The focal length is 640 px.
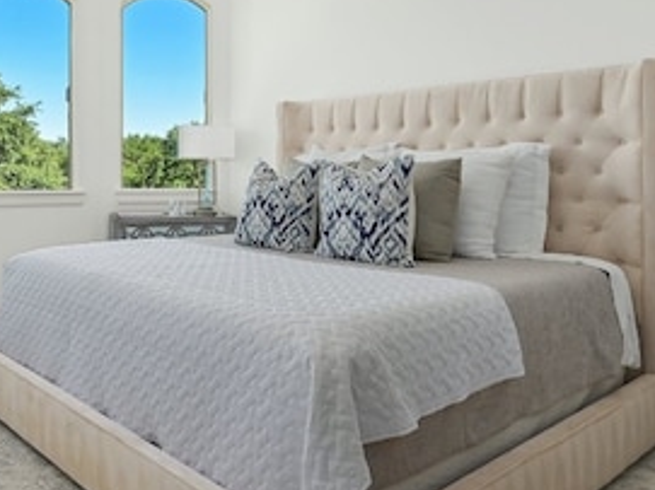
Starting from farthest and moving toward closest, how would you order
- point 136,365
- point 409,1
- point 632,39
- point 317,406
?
point 409,1
point 632,39
point 136,365
point 317,406

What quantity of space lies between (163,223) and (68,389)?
2.16m

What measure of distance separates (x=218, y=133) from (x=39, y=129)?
130cm

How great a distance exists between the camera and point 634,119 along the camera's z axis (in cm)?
296

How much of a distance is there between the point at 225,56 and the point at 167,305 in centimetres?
338

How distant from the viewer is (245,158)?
187 inches

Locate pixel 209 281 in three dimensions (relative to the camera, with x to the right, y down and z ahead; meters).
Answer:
(-0.39, 0.11, 2.05)

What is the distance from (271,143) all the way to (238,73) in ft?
2.14

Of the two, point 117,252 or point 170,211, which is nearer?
point 117,252

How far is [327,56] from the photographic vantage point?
13.6 ft

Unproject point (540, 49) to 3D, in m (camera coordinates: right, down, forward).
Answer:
(0.95, -0.95, 3.32)

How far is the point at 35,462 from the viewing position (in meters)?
2.25

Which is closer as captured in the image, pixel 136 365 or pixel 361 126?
pixel 136 365

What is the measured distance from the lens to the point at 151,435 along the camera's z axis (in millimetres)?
1846

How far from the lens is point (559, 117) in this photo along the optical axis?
3184 millimetres

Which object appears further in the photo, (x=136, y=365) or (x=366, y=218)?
(x=366, y=218)

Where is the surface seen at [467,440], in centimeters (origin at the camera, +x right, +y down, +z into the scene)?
(33, 50, 191)

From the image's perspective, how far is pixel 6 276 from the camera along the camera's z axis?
2502mm

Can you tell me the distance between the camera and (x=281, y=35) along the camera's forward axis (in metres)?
4.40

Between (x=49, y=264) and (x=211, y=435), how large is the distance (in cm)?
111

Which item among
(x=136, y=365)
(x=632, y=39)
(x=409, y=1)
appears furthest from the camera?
(x=409, y=1)

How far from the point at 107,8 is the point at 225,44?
3.11 feet

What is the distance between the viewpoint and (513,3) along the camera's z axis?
3376 mm
